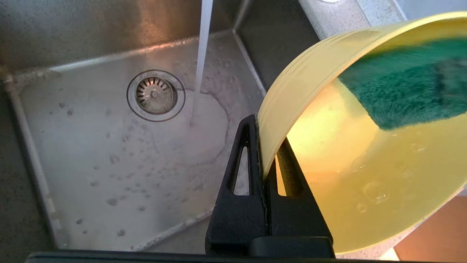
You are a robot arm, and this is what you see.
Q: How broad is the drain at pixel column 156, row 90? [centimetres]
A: About 11.9 cm across.
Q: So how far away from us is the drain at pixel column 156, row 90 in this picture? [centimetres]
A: It's about 52.1 cm away.
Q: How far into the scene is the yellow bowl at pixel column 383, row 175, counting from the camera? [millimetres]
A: The camera is 154 mm from the yellow bowl at pixel column 383, row 175.
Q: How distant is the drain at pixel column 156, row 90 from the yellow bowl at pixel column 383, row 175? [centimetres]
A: ~46.9 cm
